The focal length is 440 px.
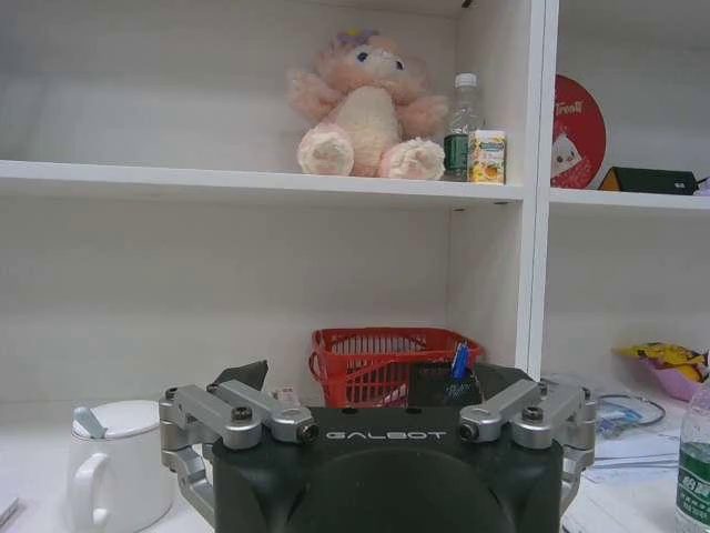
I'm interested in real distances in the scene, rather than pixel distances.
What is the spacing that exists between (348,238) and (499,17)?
1.330 ft

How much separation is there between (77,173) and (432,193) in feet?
1.323

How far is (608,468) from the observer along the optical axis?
52.0 cm

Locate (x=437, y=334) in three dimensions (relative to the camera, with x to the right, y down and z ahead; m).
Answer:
(0.157, 0.118, 0.776)

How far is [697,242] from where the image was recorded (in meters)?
0.893

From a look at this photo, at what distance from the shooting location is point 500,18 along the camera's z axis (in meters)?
0.620

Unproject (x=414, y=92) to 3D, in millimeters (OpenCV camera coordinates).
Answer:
(99, -271, 666)

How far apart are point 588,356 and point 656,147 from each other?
1.447 feet

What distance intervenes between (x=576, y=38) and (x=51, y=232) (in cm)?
98.6

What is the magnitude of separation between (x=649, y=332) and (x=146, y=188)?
963 mm

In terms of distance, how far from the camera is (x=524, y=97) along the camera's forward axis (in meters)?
0.559

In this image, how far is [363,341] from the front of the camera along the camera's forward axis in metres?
0.770

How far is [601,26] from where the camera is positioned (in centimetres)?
77.9

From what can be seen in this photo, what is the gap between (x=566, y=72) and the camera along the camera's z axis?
32.05 inches

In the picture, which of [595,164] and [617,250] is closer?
[595,164]

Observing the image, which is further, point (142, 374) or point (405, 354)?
point (142, 374)

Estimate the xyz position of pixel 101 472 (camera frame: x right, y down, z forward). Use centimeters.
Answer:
(-21.4, 17.5, 37.0)

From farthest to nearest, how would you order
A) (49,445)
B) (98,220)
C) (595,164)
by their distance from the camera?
(595,164) > (98,220) > (49,445)

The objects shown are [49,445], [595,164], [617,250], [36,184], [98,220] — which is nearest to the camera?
[36,184]

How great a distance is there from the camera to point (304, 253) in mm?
752

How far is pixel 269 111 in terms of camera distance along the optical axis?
0.727 meters

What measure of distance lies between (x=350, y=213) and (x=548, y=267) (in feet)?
1.320

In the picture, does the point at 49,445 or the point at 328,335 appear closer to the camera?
the point at 49,445
